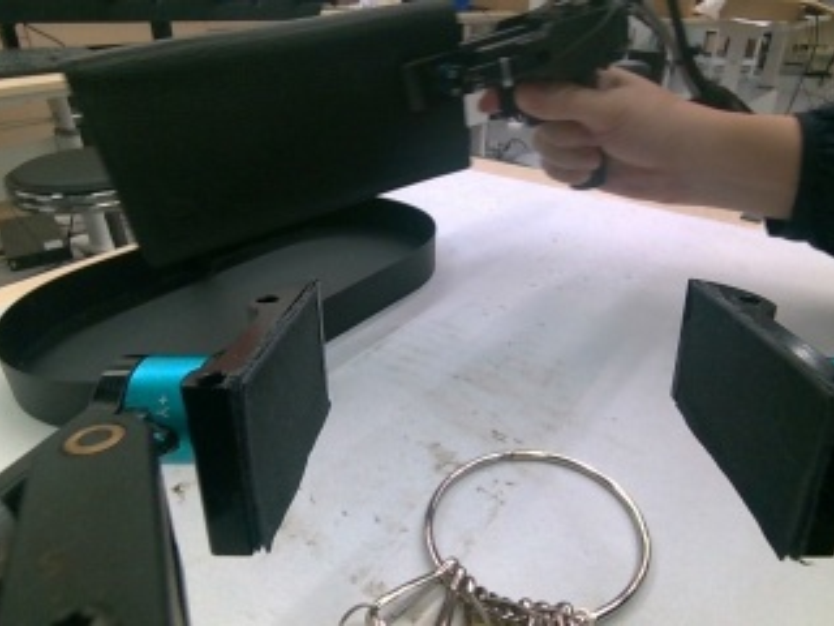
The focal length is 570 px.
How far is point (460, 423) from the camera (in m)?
0.281
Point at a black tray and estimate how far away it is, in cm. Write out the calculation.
Location: (118, 309)
Edge pixels: (4, 366), (434, 230)
Size in the image = sqrt((434 - 4)**2 + (366 - 230)**2) = 451 px
True size ~ 28.4 cm
Depth = focal length * true size / size in the image = 570 * 28.4 / 451 = 35.9 cm
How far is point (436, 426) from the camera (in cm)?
27.8
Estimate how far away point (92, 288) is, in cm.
36.4
